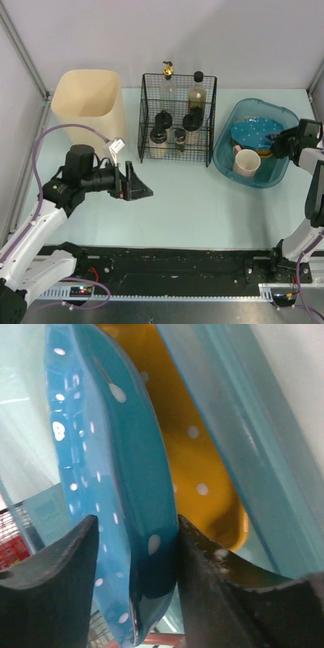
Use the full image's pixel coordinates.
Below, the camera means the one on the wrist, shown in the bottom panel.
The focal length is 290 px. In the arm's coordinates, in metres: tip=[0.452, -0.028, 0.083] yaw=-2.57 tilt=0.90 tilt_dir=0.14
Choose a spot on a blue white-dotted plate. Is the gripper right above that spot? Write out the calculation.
Blue white-dotted plate: at (104, 445)
Spot straight below the gripper: (200, 485)
Gap right in the picture ≈ 0.003 m
Gap up in the picture ≈ 0.047 m
Picture right, in the arm's axes = (cos(yaw), sin(yaw)) = (cos(-2.57), sin(-2.57)) = (-0.841, -0.541)
Picture up, in the arm's axes = (-sin(yaw), cos(yaw)) = (0.541, -0.841)
Move = gap right · picture right + gap up · picture up = 0.003 · (-0.841, -0.541) + 0.047 · (0.541, -0.841) = (0.023, -0.041) m
Goal = tip + move = (0.452, -0.028) + (0.023, -0.041) = (0.475, -0.069) m
Length of the move = √(0.023² + (-0.041)²) = 0.047 m
Lined up (within 0.02 m)? 0.047 ≥ 0.02, so no
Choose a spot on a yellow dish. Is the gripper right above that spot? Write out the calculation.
Yellow dish: at (192, 459)
Spot straight below the gripper: (200, 485)
Gap right in the picture ≈ -0.007 m
Gap up in the picture ≈ 0.014 m
Picture right, in the arm's axes = (cos(yaw), sin(yaw)) = (cos(-2.57), sin(-2.57)) = (-0.841, -0.541)
Picture up, in the arm's axes = (-sin(yaw), cos(yaw)) = (0.541, -0.841)
Move = gap right · picture right + gap up · picture up = -0.007 · (-0.841, -0.541) + 0.014 · (0.541, -0.841) = (0.013, -0.008) m
Goal = tip + move = (0.452, -0.028) + (0.013, -0.008) = (0.465, -0.036) m
Length of the move = √(0.013² + (-0.008)²) = 0.015 m
Lined up (within 0.02 m)? 0.015 < 0.02, so yes
